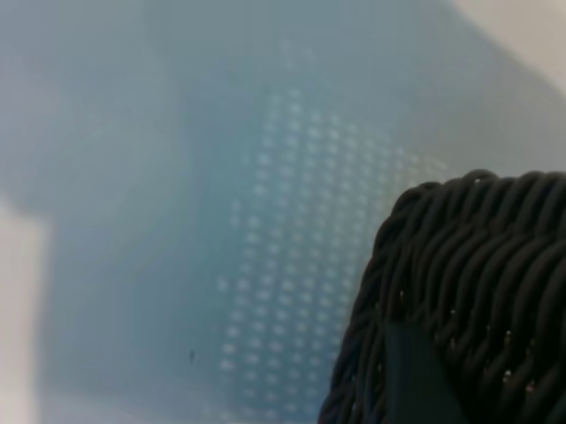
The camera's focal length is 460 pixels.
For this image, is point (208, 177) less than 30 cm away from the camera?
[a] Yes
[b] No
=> [a] Yes
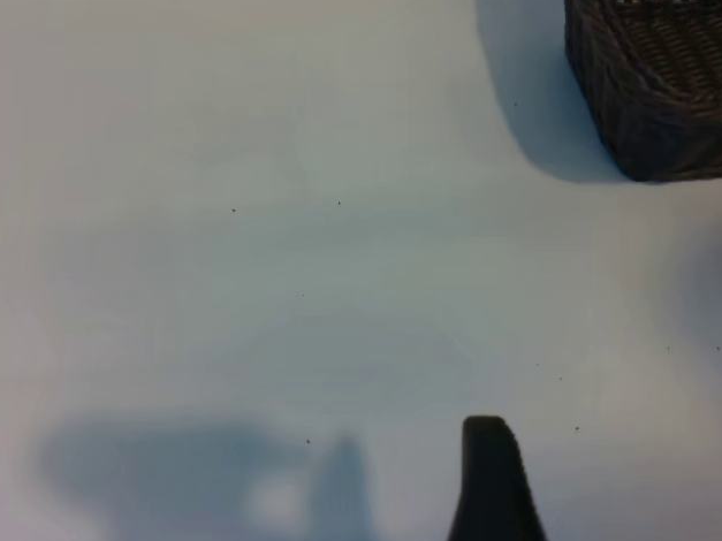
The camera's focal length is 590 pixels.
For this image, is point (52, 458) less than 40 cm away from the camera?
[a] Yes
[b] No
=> [a] Yes
